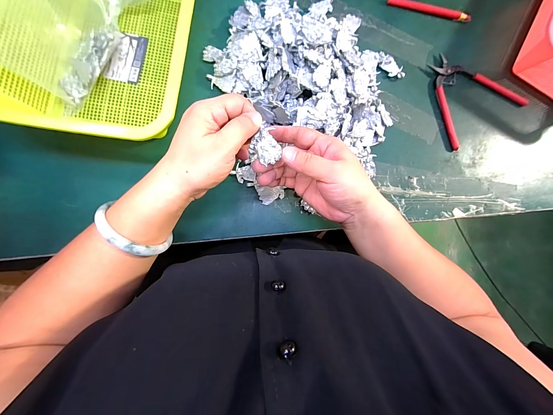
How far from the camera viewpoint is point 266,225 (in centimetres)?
31.7

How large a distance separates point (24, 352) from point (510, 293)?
70.28 inches

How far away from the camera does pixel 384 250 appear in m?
0.255

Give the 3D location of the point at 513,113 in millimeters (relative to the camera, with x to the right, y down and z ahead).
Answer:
(378, -150, 381)

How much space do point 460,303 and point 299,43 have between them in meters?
0.353

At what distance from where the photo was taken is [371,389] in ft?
0.426

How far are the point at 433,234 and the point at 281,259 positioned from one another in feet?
3.805

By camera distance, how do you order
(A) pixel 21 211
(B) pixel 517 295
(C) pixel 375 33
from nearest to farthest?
(A) pixel 21 211 < (C) pixel 375 33 < (B) pixel 517 295

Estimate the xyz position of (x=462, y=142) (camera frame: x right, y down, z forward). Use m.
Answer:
(0.283, -0.099, 0.364)

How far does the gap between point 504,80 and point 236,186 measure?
0.464 m

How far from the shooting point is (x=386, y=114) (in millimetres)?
347

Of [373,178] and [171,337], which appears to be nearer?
[171,337]

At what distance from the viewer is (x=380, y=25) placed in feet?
1.216

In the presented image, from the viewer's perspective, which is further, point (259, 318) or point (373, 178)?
point (373, 178)

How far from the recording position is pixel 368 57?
0.348 meters

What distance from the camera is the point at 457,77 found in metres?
0.370

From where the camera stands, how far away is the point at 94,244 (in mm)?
200

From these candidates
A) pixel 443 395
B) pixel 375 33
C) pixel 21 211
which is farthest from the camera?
pixel 375 33

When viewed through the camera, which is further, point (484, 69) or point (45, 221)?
point (484, 69)

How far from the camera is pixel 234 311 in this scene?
0.162m

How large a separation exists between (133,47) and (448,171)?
481mm

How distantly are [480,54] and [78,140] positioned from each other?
0.596m

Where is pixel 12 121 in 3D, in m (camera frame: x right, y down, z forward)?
(-0.276, -0.090, 0.249)
